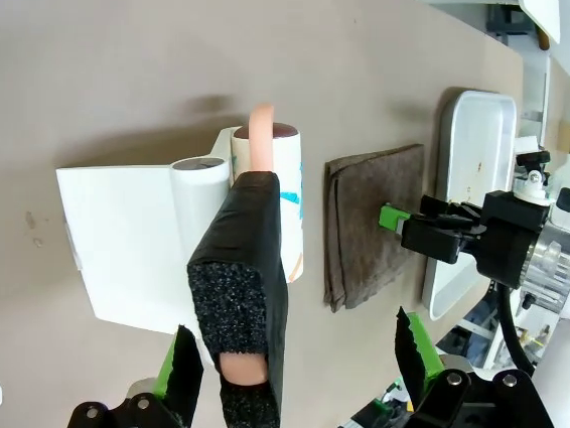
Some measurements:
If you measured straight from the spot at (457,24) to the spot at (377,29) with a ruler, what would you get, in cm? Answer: 19.8
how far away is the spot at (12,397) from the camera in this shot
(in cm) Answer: 18.2
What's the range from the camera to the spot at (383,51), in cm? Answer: 33.6
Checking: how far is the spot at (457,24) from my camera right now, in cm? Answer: 42.3
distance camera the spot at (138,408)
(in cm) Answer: 8.6
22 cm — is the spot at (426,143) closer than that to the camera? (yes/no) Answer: no
